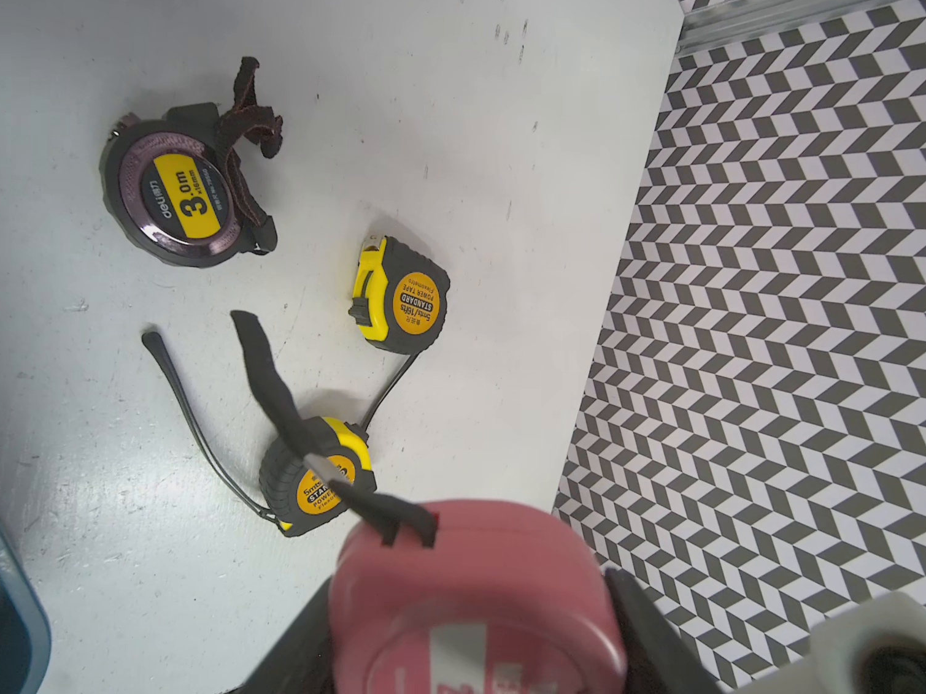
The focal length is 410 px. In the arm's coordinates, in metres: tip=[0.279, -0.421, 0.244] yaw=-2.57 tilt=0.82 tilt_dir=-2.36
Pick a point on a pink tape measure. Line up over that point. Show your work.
Pink tape measure: at (472, 595)
Going straight down, the gripper lands at: (177, 351)
Error right in the image ≈ -0.014 m (measured parallel to the ground, though from here the point appears right of the landing spot)
Error up in the image ≈ 0.020 m (measured parallel to the ground, though from here the point appears below the landing spot)
Image right, in the arm's axes = (cos(yaw), sin(yaw)) = (cos(-2.57), sin(-2.57)) = (-0.841, -0.541)
Image up, in the arm's axes = (-sin(yaw), cos(yaw)) = (0.541, -0.841)
Move = error right × image right + error up × image up = -0.014 × (-0.841, -0.541) + 0.020 × (0.541, -0.841) = (0.023, -0.009) m
Goal = tip + move = (0.279, -0.421) + (0.023, -0.009) = (0.302, -0.430) m
Distance to move = √(0.023² + (-0.009)²) = 0.025 m
Lined up already (within 0.02 m)? 0.025 ≥ 0.02, so no
